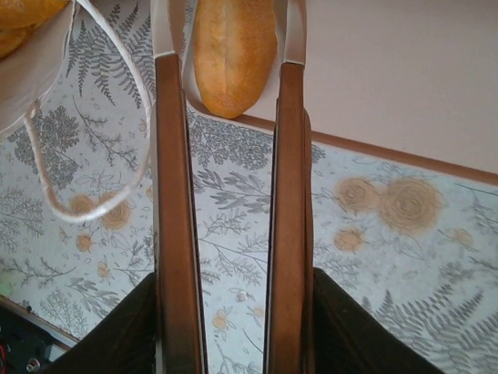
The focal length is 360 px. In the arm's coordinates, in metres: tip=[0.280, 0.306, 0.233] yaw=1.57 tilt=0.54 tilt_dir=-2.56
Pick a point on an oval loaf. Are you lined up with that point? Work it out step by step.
Oval loaf: at (235, 28)
Where the gripper would land: (234, 287)
Offset right in the picture ≈ -0.049 m
Offset up in the picture ≈ 0.131 m
Picture right, in the arm's axes = (cos(yaw), sin(yaw)) = (cos(1.57), sin(1.57)) = (0.001, 1.000)
Picture up, in the arm's axes = (-sin(yaw), cos(yaw)) = (-1.000, 0.001)
Move = offset right × picture right + offset up × picture up = -0.049 × (0.001, 1.000) + 0.131 × (-1.000, 0.001) = (-0.131, -0.049) m
New position = tip + move = (0.280, 0.306) + (-0.131, -0.049) = (0.149, 0.257) m
Length of the move = √((-0.131)² + (-0.049)²) = 0.140 m
Lined up (within 0.02 m)? 0.140 ≥ 0.02, so no
